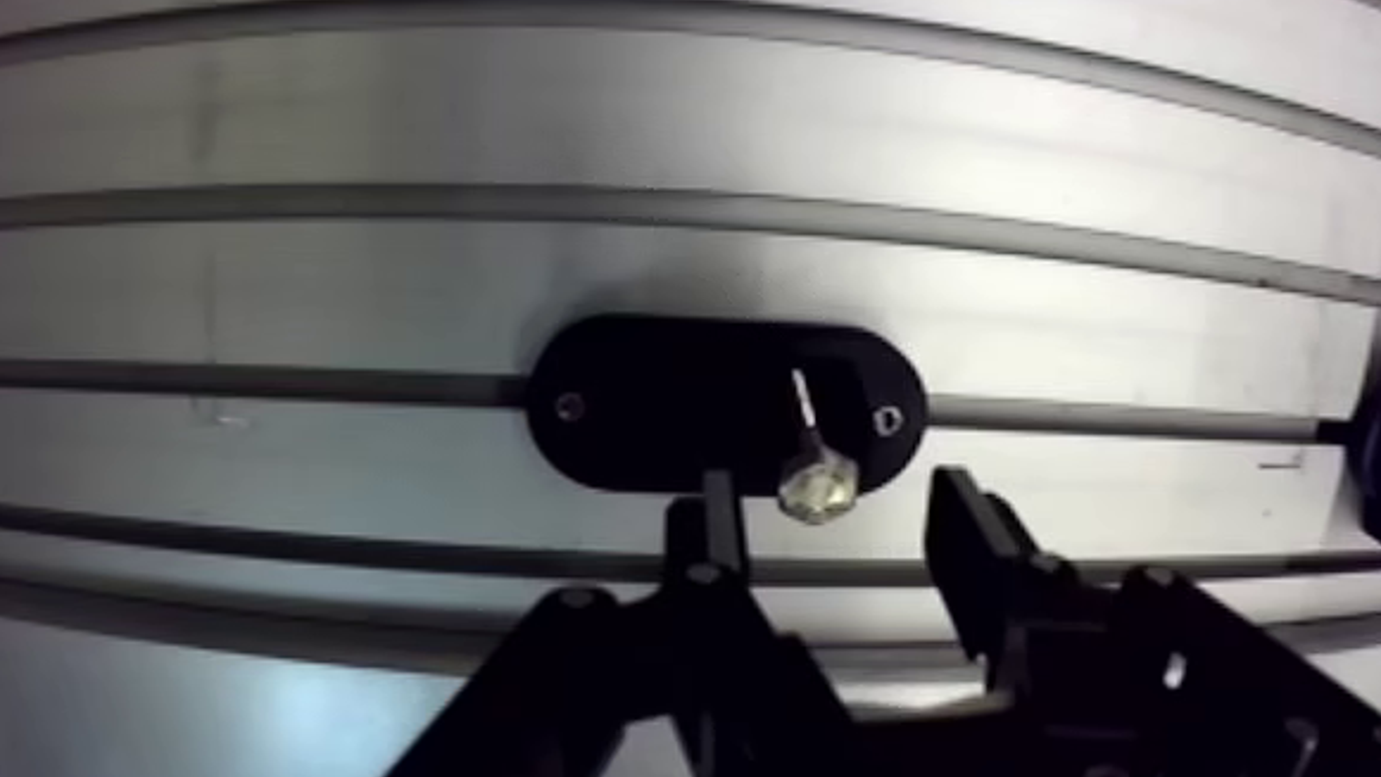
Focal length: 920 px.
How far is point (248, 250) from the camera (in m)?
0.22
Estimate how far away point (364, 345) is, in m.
0.23
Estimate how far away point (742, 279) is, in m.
0.23
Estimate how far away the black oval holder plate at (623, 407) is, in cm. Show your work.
Actual size ≈ 10.5 cm
Edge pixels: (521, 397), (925, 417)
Size in pixels = √((925 − 521)² + (417 − 397)²) = 404 px
Depth = focal length × actual size ÷ size in pixels = 920 × 10.5 ÷ 404 = 23.9 cm
